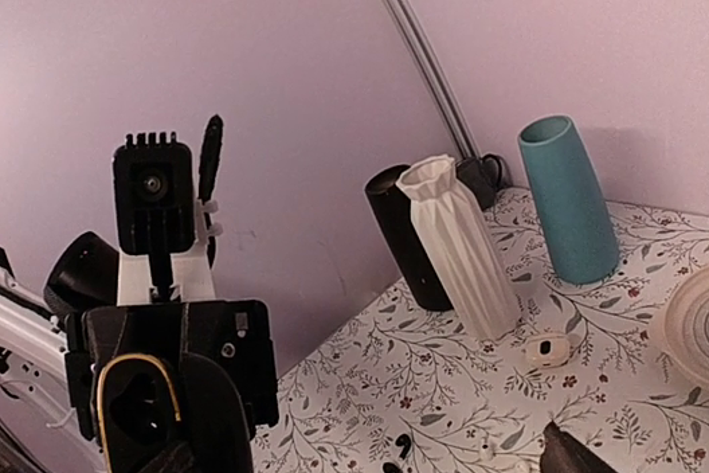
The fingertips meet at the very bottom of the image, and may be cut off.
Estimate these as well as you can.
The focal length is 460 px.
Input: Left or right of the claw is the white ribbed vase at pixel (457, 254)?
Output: The white ribbed vase at pixel (457, 254)? right.
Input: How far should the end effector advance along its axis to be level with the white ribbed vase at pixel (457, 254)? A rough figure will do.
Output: Around 39 cm to go.
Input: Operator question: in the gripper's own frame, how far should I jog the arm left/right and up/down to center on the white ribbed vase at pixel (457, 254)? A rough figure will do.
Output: Move 11 cm to the right and 15 cm down.
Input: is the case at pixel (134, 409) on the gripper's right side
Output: No.
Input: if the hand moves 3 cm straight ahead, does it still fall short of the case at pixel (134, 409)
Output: No.
